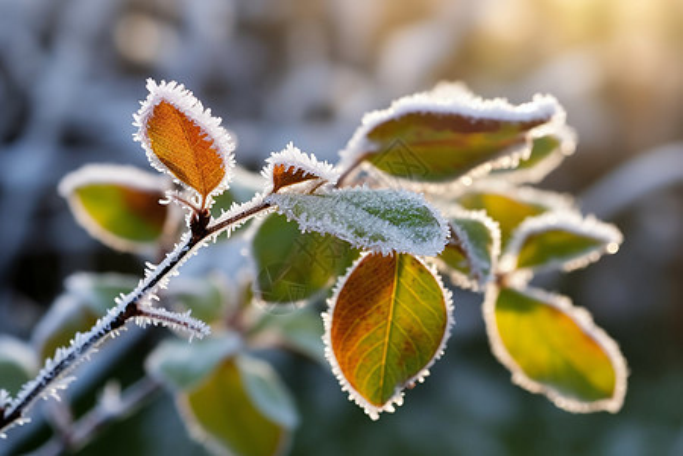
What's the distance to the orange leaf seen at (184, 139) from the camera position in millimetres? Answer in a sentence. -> The depth is 199 millimetres.
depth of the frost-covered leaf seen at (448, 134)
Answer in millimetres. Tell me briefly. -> 231 millimetres.
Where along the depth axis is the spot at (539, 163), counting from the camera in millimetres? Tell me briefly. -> Depth: 259 millimetres.
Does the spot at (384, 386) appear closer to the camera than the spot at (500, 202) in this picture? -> yes
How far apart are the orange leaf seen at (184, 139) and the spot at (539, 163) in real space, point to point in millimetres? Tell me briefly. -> Best guess: 92 millimetres.
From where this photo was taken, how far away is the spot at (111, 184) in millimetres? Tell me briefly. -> Roughly 304 millimetres.
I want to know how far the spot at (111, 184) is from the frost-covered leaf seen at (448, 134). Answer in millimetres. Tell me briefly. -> approx 109 millimetres
